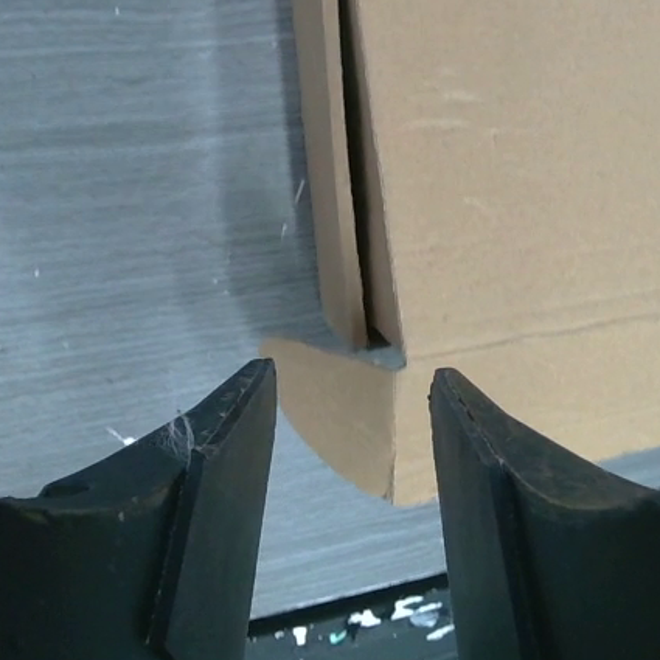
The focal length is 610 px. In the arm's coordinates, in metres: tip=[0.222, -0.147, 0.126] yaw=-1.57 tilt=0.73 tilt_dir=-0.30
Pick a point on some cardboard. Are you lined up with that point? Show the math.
Cardboard: at (592, 123)
Where the gripper would land, going straight down: (279, 289)
Gap right in the picture ≈ 0.086 m
Gap up in the picture ≈ 0.064 m
Picture right, in the arm's axes = (cos(yaw), sin(yaw)) = (cos(-1.57), sin(-1.57)) = (0.001, -1.000)
Picture up, in the arm's axes = (-sin(yaw), cos(yaw)) = (1.000, 0.001)
Move = gap right * picture right + gap up * picture up = 0.086 * (0.001, -1.000) + 0.064 * (1.000, 0.001) = (0.064, -0.086) m
Goal = tip + move = (0.222, -0.147) + (0.064, -0.086) = (0.286, -0.233) m
Distance to move = sqrt(0.064^2 + (-0.086)^2) = 0.107 m
Lined up (within 0.02 m)? 0.107 >= 0.02, so no
